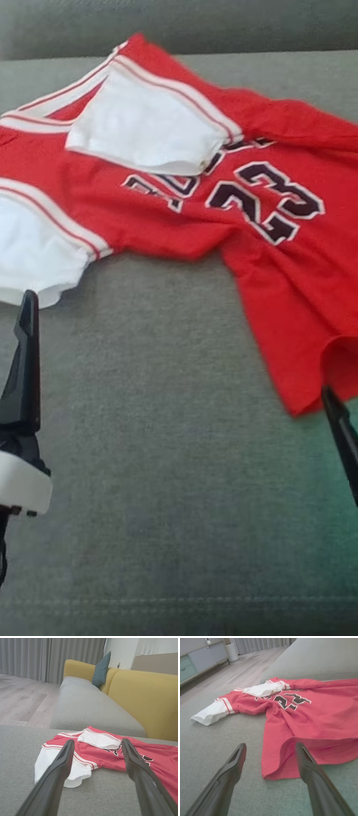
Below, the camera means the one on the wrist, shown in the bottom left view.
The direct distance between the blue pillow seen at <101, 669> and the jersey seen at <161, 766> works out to 1.778 metres.
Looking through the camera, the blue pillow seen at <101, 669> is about 1.815 metres away.
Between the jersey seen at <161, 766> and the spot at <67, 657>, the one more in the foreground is the jersey seen at <161, 766>.
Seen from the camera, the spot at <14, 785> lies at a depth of 0.217 metres.
